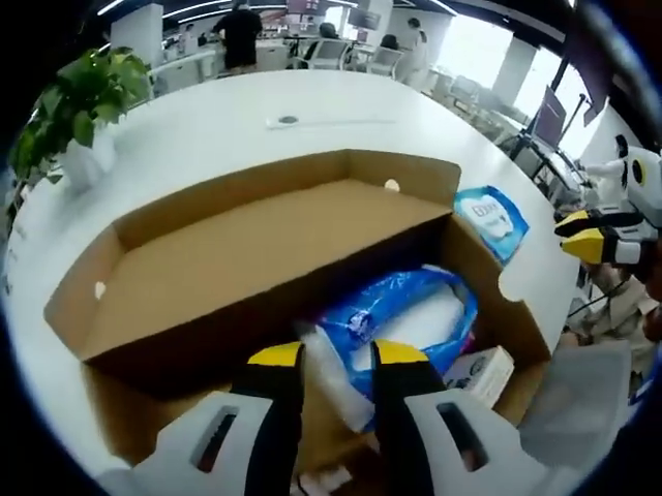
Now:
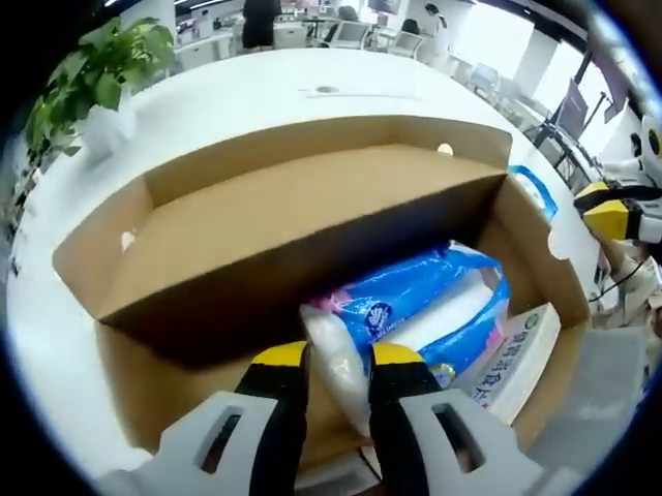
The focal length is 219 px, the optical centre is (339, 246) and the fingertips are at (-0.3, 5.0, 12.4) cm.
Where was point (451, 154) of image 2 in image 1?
[397, 190]
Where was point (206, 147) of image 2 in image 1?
[175, 192]
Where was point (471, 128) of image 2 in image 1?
[417, 163]
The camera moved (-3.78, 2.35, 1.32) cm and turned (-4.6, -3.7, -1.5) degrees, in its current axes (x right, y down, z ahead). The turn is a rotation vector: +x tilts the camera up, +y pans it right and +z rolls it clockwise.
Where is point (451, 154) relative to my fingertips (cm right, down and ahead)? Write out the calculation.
Same point in image 1: (397, 190)
Lens distortion: too large to triangulate
Depth by eye ≈ 19.0 cm
Right of the camera ≈ 11.6 cm
Down from the camera ≈ -9.5 cm
Offset = (right, down, depth) − fingertips = (11.6, -9.5, 19.0) − (-0.3, 5.0, 12.4) = (11.9, -14.5, 6.6) cm
Between the fingers? no
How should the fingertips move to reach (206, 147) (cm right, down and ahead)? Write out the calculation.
Same point in image 1: (175, 192)
Lens distortion: too large to triangulate
Depth by eye ≈ 16.2 cm
Right of the camera ≈ -12.4 cm
Down from the camera ≈ -9.3 cm
Offset = (right, down, depth) − fingertips = (-12.4, -9.3, 16.2) − (-0.3, 5.0, 12.4) = (-12.1, -14.3, 3.8) cm
Between the fingers? no
